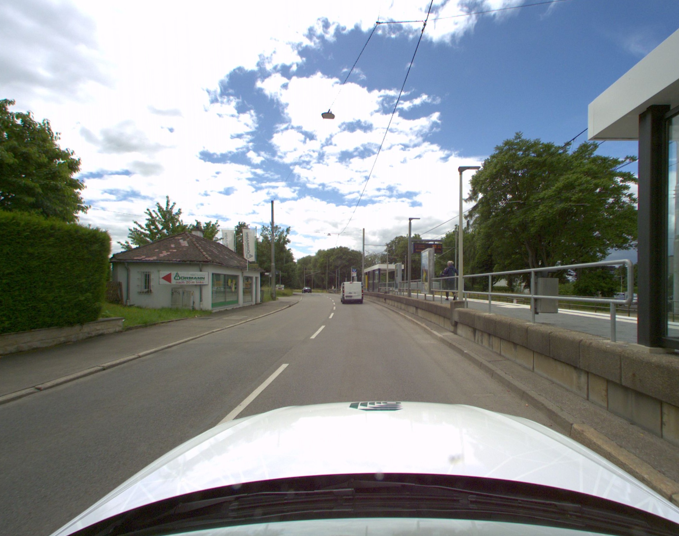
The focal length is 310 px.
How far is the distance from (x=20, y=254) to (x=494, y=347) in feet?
33.3

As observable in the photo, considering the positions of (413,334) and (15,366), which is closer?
(15,366)

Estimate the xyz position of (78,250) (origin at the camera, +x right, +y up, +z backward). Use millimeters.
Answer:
(-6576, 405, -8800)

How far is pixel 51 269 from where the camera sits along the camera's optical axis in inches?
319

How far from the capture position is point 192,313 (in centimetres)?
1525

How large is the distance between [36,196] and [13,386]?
6.24 m

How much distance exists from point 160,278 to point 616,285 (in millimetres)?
30215

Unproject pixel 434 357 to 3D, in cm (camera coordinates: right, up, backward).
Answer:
(205, -190, -649)

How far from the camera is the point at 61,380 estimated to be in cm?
584

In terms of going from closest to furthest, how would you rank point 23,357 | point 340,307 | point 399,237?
point 23,357 < point 340,307 < point 399,237

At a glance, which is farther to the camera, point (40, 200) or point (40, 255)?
point (40, 200)

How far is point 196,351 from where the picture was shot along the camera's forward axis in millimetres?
8105

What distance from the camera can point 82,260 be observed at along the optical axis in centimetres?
892

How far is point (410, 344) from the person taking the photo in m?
7.94

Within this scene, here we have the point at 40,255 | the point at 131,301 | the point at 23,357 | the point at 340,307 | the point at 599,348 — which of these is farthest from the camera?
the point at 340,307

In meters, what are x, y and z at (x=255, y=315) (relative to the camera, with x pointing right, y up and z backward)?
(-4.35, -2.52, -17.16)

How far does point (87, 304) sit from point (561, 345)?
10.9m

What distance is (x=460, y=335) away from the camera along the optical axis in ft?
27.0

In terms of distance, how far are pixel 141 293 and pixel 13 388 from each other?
1250 centimetres

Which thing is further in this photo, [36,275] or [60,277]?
[60,277]

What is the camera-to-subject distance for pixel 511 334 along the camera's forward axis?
5068mm

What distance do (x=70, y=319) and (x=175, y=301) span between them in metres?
7.92

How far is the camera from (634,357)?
2600 mm
